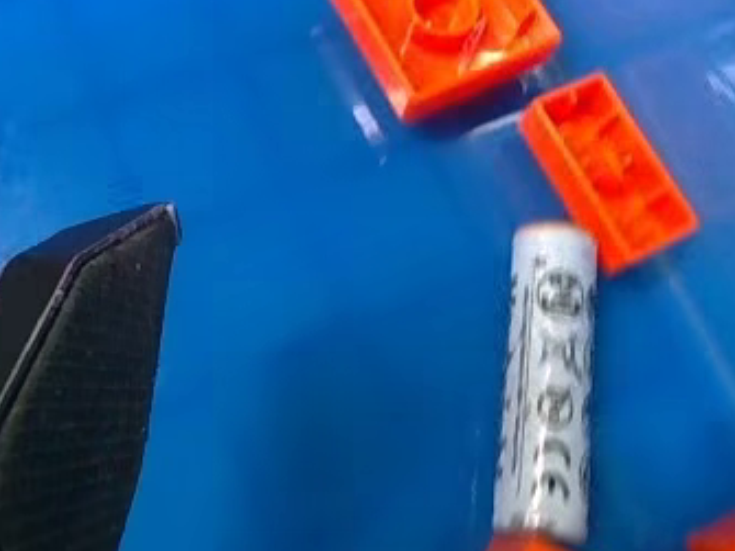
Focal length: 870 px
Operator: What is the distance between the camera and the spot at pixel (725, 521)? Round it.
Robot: ~14 centimetres
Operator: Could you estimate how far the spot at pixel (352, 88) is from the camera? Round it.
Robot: ~15 centimetres
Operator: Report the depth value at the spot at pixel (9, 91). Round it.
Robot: ~14 centimetres
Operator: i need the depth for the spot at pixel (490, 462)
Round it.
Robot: ~14 centimetres
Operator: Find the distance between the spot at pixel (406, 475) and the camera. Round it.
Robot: ~13 centimetres
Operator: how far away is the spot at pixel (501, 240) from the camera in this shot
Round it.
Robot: ~15 centimetres
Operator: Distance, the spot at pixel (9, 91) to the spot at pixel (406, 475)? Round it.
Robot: ~9 centimetres
